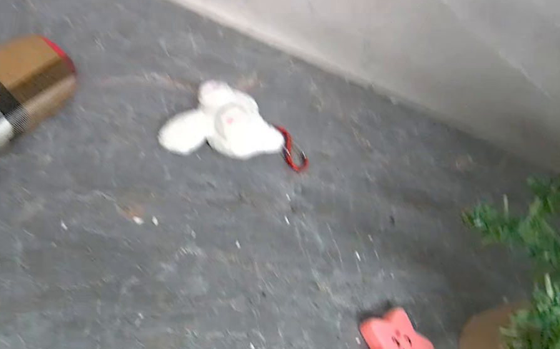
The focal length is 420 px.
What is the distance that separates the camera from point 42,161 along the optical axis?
305mm

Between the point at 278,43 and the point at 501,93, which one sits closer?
the point at 278,43

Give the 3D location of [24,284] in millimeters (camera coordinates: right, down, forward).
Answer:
(-175, 71, 252)

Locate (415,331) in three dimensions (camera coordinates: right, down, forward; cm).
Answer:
(11.2, 12.9, 39.7)

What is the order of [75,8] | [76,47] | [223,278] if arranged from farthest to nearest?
[75,8] > [76,47] > [223,278]

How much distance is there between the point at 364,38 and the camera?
1.833ft

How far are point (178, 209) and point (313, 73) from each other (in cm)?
25.6

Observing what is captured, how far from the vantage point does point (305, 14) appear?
1.760 feet

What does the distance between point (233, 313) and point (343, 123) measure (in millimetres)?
258

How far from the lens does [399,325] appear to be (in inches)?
14.61

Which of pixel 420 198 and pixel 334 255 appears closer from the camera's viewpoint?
pixel 334 255

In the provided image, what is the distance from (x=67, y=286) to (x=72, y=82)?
6.54 inches

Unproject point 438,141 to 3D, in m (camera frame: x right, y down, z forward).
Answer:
(0.175, -0.033, 0.561)

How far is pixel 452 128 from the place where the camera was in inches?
23.19

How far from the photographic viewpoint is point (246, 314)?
0.325m

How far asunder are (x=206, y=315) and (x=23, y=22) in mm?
312

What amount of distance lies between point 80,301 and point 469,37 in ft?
1.641

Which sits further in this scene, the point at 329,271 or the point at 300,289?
the point at 329,271

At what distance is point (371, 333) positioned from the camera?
36.0 cm

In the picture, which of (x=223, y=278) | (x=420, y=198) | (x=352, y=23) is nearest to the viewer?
(x=223, y=278)

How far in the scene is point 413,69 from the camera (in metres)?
0.587

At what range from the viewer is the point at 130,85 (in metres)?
0.389

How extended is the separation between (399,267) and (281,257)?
0.404 ft
